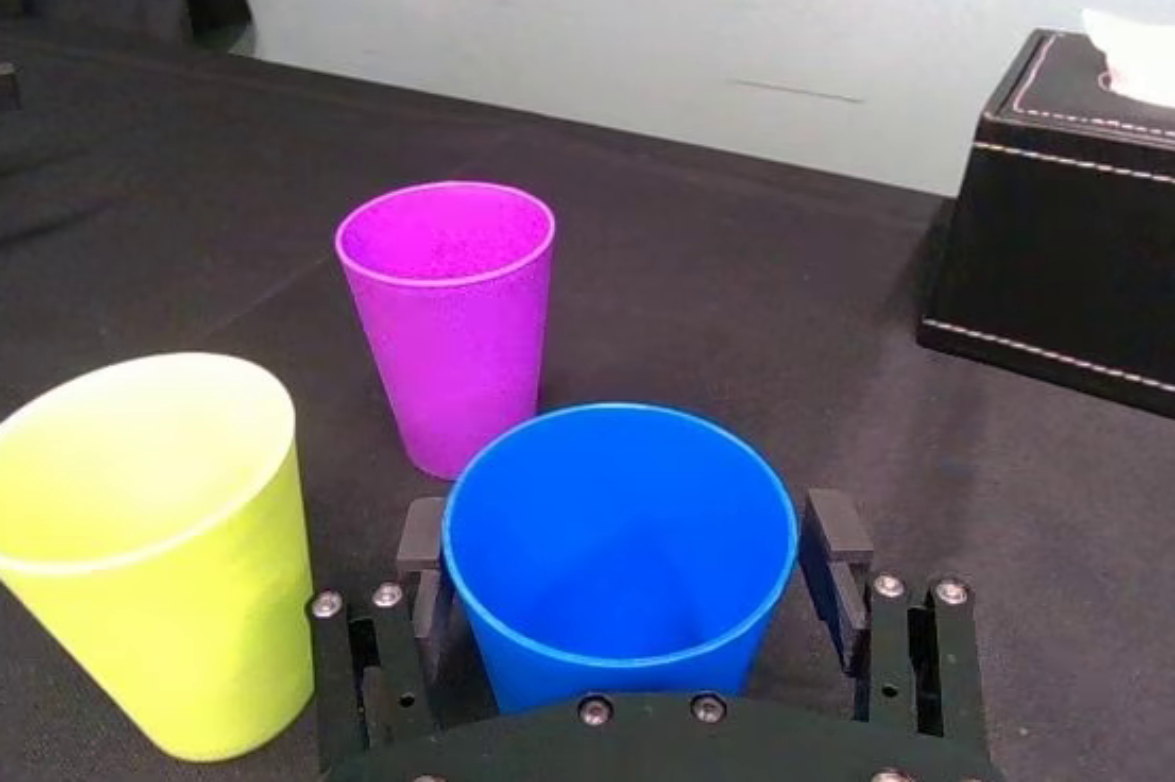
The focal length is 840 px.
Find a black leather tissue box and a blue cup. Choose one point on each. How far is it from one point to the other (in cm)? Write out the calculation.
Black leather tissue box: at (1093, 247), depth ≈ 28.0 cm
Blue cup: at (621, 538), depth ≈ 19.5 cm
Offset in the image plane ≈ 18.1 cm
Depth offset = 28.0 − 19.5 = 8.5 cm
Straight-line distance = √(offset in the image plane² + depth offset²) = √(18.1² + 8.5²) = 20.0 cm
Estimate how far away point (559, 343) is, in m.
0.338
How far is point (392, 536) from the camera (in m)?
0.255
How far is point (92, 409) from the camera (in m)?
0.186
